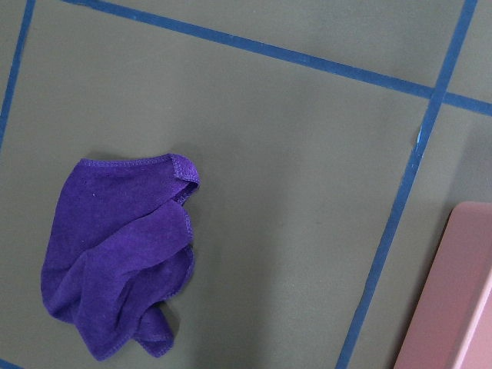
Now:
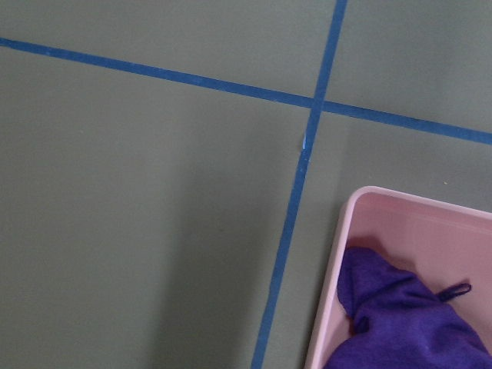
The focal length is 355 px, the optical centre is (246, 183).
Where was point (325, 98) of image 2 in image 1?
[447, 89]
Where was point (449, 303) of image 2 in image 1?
out of view
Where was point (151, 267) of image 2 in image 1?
[241, 254]
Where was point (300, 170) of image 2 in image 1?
[411, 165]
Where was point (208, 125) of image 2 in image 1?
[312, 110]
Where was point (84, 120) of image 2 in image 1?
[175, 95]
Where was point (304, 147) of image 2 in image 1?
[418, 142]
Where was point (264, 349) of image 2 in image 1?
[354, 343]
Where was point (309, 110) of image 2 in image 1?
[428, 101]
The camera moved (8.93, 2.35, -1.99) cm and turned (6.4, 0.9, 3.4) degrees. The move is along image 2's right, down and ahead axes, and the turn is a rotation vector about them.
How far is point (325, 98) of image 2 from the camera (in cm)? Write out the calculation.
Match in image 1: (447, 89)
Lens distortion: small
Without the rotation = (447, 89) rotated by (-6.4, -0.9, -3.4) degrees = (430, 120)
Disparity in x = 430 - 325 = 105 px
Pixels from centre = 430 - 246 = 184 px
Depth = (focal length · move right - pixels from centre · move ahead) / disparity = (355 · 8.93 - 184 · (-1.99)) / 105 = (3170.15 - (-366.16)) / 105 = 3536.31 / 105 = 33.7 cm
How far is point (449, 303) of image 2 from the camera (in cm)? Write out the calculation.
Match in image 1: out of view, so can't triangulate
Estimated depth ≈ 31.1 cm
